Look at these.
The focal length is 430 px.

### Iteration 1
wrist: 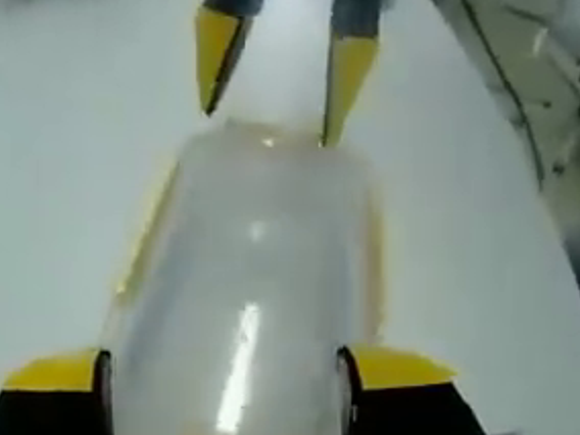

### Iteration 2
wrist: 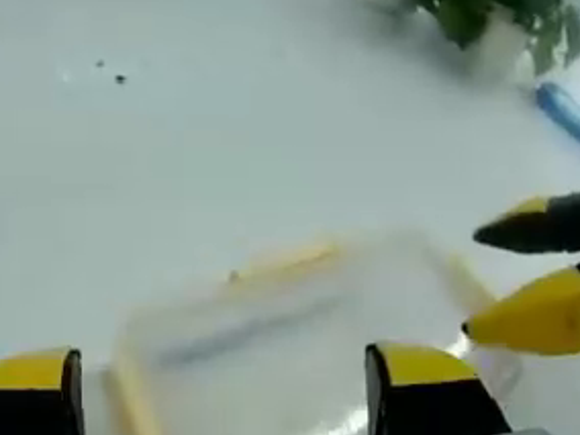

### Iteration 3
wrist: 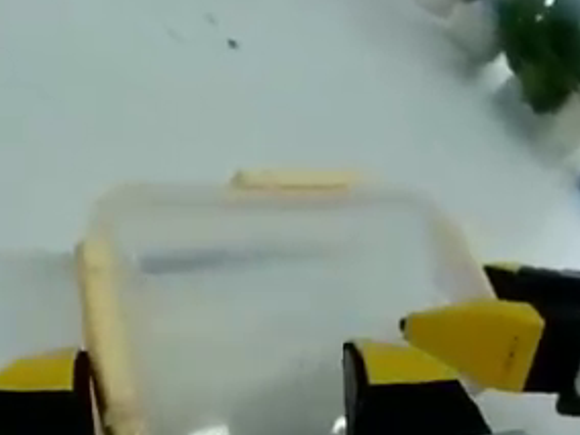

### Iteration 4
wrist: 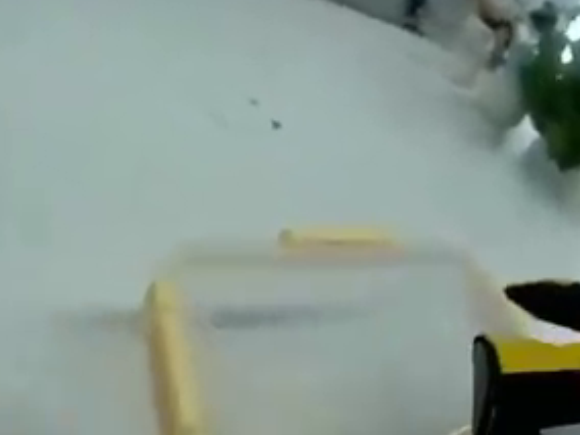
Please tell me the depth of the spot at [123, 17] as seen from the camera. 42.7 centimetres
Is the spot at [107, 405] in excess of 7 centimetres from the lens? yes
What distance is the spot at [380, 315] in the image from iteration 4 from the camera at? 27.4 centimetres
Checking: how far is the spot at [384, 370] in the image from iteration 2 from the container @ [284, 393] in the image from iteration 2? 14.0 centimetres
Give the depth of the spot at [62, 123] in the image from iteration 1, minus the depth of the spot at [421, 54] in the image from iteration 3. -26.0 centimetres
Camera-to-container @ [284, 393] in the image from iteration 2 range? 22.4 centimetres
